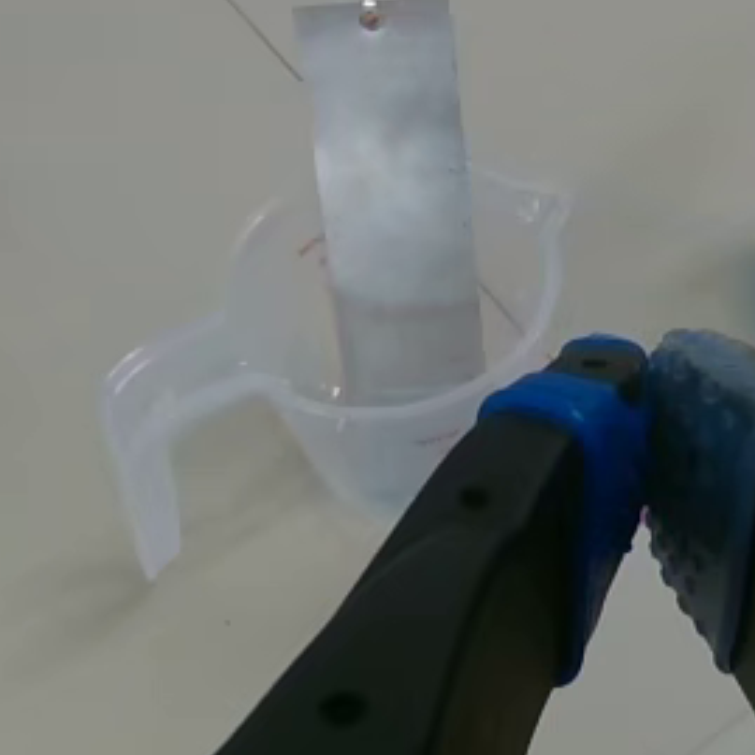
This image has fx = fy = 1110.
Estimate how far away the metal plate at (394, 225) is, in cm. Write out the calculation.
True size ≈ 4.4 cm
Edge pixels: (318, 193), (468, 174)
Apparent size = √((468 - 318)² + (193 - 174)²) = 151 px
Distance from the camera = focal length × true size / apparent size = 1110 × 4.4 / 151 = 32.3 cm
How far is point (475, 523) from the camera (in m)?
0.090
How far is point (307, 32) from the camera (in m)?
0.308
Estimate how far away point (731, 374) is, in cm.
11.3
